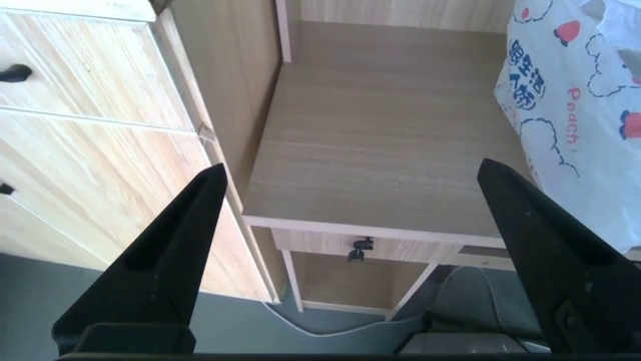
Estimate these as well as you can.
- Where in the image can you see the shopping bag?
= (571, 100)
